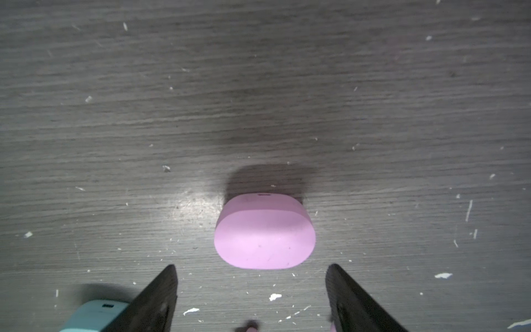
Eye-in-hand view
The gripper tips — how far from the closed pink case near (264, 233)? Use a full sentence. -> Distance from the claw tips to the closed pink case near (264, 233) is estimated at 1.9 cm.
